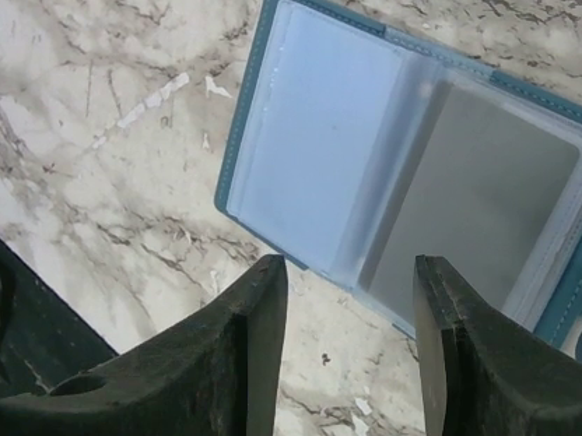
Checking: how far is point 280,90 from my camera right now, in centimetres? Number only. 23.6
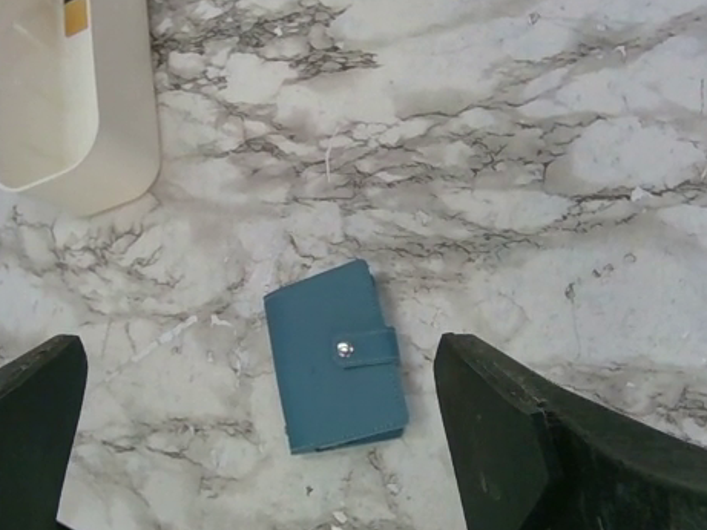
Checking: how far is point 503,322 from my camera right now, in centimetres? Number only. 39.5
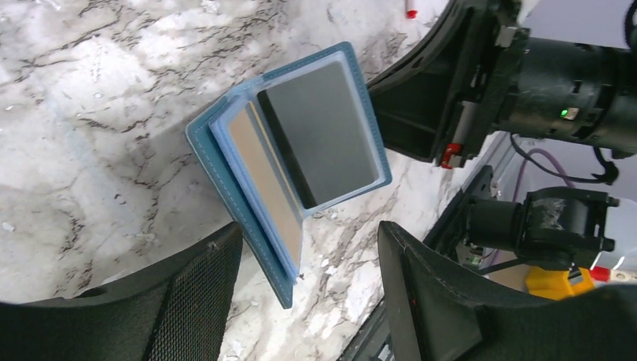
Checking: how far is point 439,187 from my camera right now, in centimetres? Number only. 39.9
